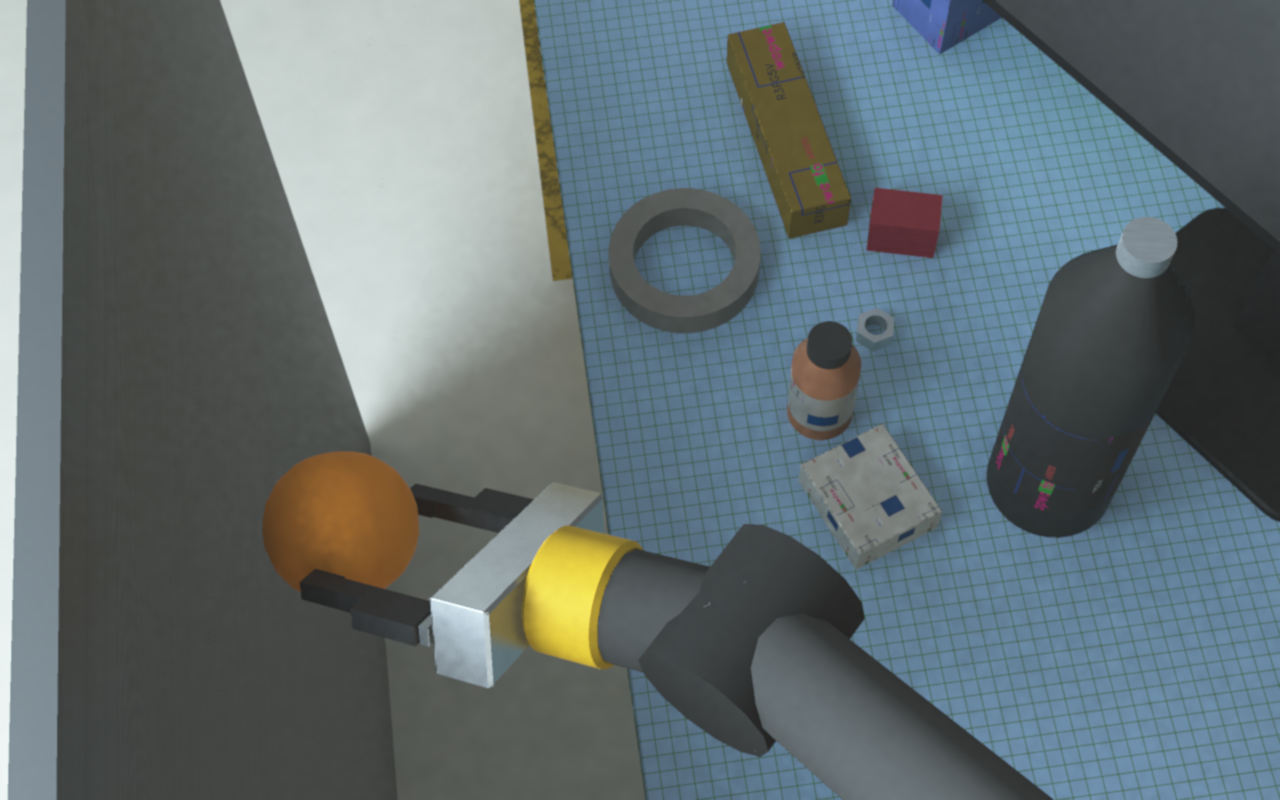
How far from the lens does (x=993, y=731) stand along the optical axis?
1.203 m

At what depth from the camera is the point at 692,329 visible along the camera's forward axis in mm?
1342

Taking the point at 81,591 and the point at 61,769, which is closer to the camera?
the point at 61,769

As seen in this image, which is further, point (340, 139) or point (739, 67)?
point (340, 139)

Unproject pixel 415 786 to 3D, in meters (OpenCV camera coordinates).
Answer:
(-0.241, 0.416, 1.976)

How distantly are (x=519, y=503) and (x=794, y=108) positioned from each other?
506 millimetres

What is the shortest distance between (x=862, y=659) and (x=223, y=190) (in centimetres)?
71.6

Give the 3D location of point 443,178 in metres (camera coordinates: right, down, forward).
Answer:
(-0.250, -0.282, 2.342)

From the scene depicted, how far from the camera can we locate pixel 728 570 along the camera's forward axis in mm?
885

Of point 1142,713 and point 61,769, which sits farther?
point 1142,713

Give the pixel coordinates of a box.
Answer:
(787, 131)

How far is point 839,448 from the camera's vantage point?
1.270 meters

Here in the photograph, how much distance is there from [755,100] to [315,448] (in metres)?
0.550

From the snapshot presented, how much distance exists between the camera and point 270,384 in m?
1.465

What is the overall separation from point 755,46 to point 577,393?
834 millimetres

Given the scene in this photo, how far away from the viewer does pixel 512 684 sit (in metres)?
2.027

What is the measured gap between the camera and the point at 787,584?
0.874 metres

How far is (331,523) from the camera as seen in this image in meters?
0.953
